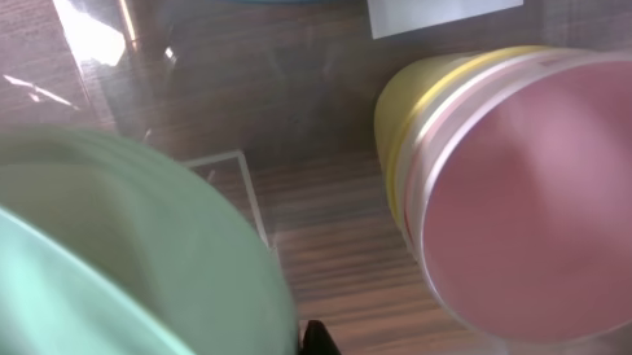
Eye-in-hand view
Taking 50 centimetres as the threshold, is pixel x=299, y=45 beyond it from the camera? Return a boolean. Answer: False
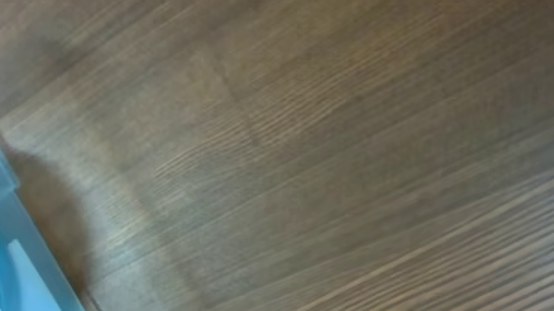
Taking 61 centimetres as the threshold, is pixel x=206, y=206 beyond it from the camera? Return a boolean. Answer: False
